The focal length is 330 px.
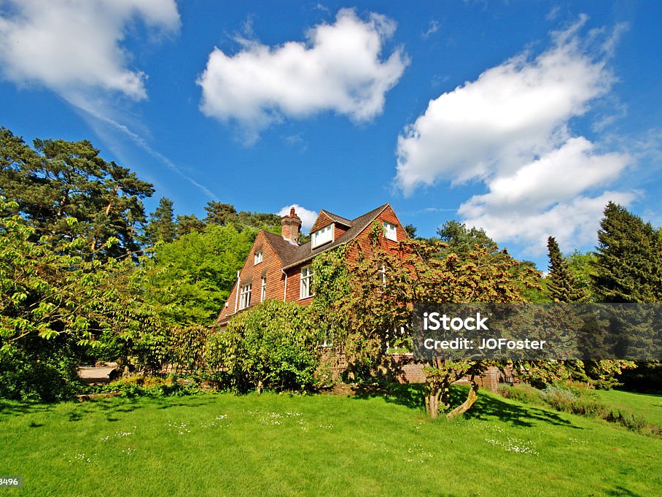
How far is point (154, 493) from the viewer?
5.32m

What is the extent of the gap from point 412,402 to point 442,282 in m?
5.67

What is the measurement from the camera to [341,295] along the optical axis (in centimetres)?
1513

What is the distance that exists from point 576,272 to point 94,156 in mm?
66211

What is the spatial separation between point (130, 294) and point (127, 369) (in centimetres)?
730

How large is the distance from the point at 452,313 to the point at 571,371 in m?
3.57

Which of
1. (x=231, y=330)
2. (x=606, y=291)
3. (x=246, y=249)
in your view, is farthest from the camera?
(x=246, y=249)

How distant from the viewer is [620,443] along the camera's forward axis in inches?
350

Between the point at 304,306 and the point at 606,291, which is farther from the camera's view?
the point at 606,291

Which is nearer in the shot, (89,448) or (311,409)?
(89,448)

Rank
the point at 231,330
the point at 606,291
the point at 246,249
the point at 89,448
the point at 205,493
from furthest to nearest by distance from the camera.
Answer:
the point at 246,249 → the point at 606,291 → the point at 231,330 → the point at 89,448 → the point at 205,493

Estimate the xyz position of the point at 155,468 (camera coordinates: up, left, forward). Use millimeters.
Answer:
(-4011, 3188, 6196)

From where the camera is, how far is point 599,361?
368 inches

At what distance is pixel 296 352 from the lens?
46.6 ft

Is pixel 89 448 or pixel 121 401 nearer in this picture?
pixel 89 448

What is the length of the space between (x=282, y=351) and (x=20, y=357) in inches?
334

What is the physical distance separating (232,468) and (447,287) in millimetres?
7096

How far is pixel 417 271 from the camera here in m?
10.5

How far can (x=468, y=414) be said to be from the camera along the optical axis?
11.2 metres

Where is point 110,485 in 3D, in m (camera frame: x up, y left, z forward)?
(-3.80, 3.52, 5.46)

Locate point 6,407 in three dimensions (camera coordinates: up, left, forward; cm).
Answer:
(-439, 892, 948)

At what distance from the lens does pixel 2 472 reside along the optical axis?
5.73 metres

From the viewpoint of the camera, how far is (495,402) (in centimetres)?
1423
